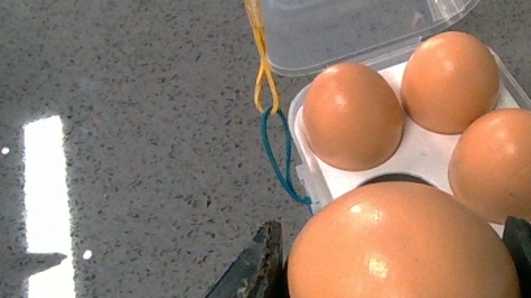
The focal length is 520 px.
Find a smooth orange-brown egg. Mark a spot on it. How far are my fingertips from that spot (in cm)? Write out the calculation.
Where the fingertips would meet: at (380, 238), depth ≈ 10.0 cm
Smooth orange-brown egg: at (354, 116), depth ≈ 20.0 cm
Ahead = object depth - fingertip depth = 20.0 - 10.0 = 10.0 cm
Right of the fingertips ≈ -0.2 cm
Down from the fingertips ≈ -2.5 cm
Distance = √(ahead² + right² + down²) = √(10.0² + (-0.2)² + (-2.5)²) = 10.3 cm
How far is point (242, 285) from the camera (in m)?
0.079
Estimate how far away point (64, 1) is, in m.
0.332
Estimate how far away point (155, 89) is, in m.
0.286
